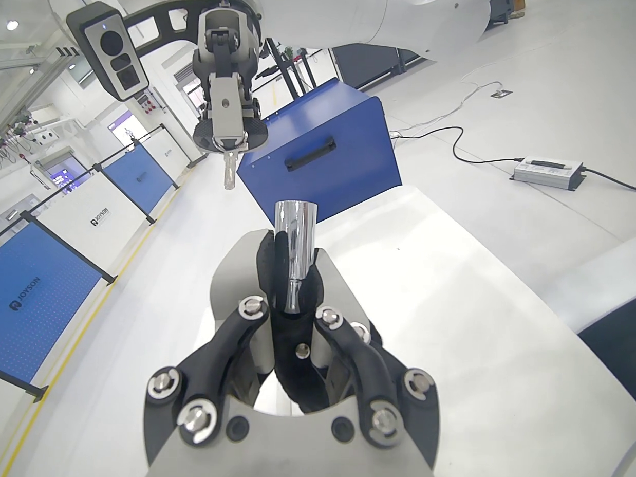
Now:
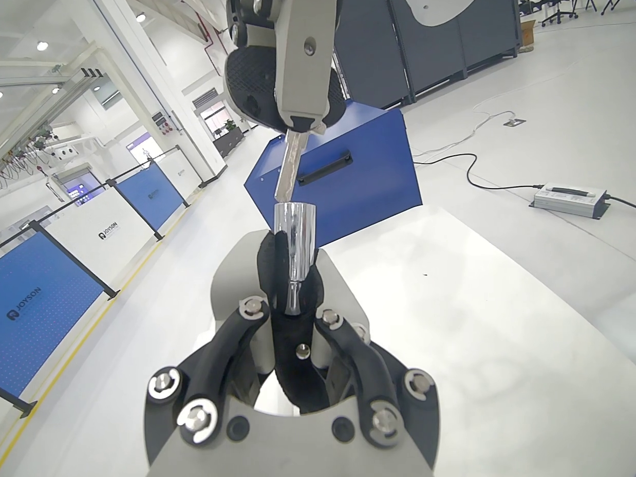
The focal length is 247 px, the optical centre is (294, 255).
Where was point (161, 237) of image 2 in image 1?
[153, 220]
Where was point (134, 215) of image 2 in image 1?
[124, 199]
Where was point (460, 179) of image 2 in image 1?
[446, 153]
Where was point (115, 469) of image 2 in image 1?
[132, 438]
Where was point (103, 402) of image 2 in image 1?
[114, 380]
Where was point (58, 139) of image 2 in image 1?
[38, 124]
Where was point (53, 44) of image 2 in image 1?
[23, 22]
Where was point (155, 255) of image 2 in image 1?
[149, 239]
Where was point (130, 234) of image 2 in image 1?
[122, 219]
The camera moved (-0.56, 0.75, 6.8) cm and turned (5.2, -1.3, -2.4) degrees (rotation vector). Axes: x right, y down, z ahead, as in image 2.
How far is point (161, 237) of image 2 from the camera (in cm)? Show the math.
Same point in image 1: (153, 220)
Lens distortion: small
Corrected for the turn = (153, 220) rotated by (-5.2, 1.3, 2.4) degrees = (163, 237)
Parallax in x = 163 - 161 = 2 px, too small to triangulate
Depth by eye ≈ 432.2 cm
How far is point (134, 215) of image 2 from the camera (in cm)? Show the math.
Same point in image 1: (124, 199)
Lens distortion: small
Corrected for the turn = (124, 199) rotated by (-5.2, 1.3, 2.4) degrees = (137, 216)
Parallax in x = 137 - 134 = 3 px, too small to triangulate
Depth by eye ≈ 394.3 cm
